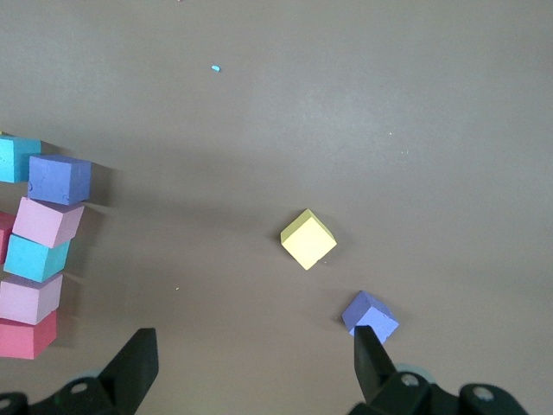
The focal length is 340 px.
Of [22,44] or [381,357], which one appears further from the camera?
[22,44]

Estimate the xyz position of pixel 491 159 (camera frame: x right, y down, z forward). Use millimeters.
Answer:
(347, -80, 540)

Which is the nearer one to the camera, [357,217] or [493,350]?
[357,217]

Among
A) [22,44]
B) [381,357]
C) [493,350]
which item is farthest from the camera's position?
[493,350]

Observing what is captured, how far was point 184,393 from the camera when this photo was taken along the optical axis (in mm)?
625

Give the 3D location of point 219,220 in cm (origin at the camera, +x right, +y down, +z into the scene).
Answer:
(-9.8, 1.8, 55.5)

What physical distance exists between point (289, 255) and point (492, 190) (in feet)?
1.167

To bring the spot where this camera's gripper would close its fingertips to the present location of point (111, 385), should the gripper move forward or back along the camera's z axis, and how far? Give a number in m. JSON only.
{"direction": "back", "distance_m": 0.052}

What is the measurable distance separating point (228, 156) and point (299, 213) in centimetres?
14.7

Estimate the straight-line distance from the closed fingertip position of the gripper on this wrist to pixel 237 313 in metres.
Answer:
0.450

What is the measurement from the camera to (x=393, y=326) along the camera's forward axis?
0.536 meters

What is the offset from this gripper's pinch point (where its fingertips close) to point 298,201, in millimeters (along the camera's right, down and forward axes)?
(44, -73, 386)

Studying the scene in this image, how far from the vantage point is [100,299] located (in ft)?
1.911

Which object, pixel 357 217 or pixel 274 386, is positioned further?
pixel 274 386

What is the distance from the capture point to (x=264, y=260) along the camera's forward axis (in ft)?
1.873

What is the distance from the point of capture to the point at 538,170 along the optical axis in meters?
0.544

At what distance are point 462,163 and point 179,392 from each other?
647 millimetres

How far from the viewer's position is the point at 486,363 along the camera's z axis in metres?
0.620

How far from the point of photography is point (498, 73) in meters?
0.512

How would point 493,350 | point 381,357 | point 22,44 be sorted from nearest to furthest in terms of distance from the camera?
point 381,357 < point 22,44 < point 493,350

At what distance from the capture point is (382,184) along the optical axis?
54.6 centimetres

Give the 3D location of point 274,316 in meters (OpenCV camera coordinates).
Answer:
(-0.007, 0.190, 0.593)

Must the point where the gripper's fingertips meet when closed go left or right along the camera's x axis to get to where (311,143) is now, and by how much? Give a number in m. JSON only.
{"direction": "right", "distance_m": 0.063}

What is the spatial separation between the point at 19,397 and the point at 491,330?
2.323 ft

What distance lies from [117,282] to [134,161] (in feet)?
0.701

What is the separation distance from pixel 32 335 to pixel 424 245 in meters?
0.659

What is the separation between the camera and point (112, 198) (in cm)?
54.5
